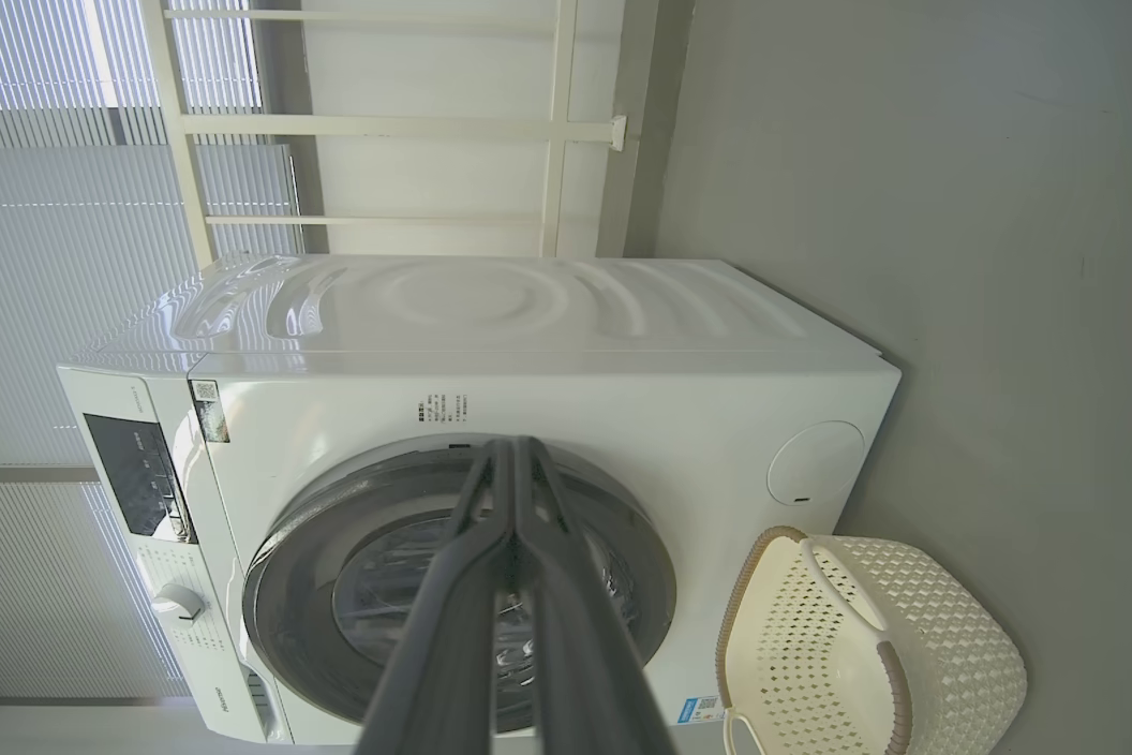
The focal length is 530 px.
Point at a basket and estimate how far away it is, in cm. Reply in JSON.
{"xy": [823, 646], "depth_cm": 59.4}
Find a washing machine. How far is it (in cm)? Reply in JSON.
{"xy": [295, 399], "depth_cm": 45.5}
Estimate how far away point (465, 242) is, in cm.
116.0
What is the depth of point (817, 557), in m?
0.46
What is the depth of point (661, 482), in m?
0.52
